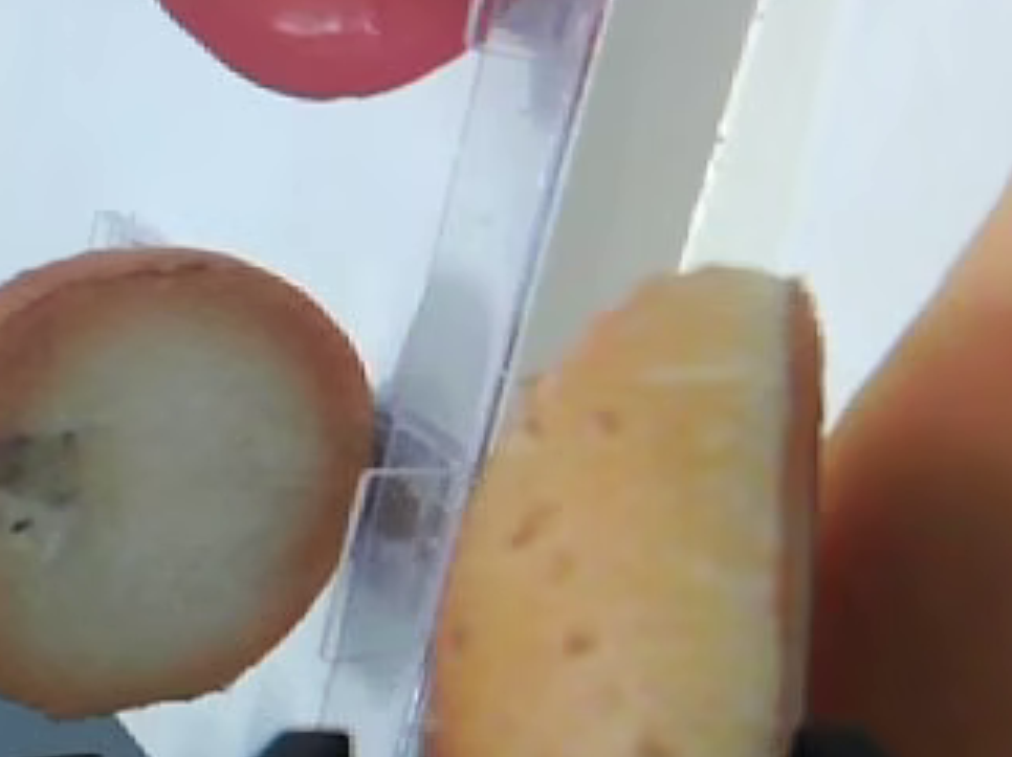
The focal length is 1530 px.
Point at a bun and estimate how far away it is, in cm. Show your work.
Pixel: (133, 438)
Edges: (44, 707), (196, 251)
Span in pixels = sqrt((196 - 44)^2 + (707 - 251)^2) = 481 px
Real span: about 9.0 cm
Depth = focal length * real span / span in pixels = 1530 * 9.0 / 481 = 28.6 cm
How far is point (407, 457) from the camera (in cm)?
31.3
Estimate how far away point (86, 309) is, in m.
0.26
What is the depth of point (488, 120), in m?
0.29
